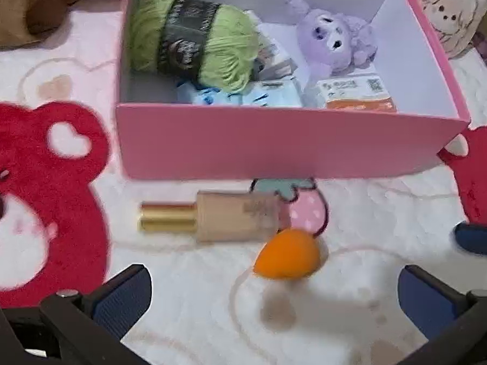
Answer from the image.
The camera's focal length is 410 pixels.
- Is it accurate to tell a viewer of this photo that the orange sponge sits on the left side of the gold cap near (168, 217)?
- No.
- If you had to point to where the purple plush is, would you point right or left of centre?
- Right.
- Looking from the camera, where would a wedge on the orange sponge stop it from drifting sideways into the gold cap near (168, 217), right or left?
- Left.
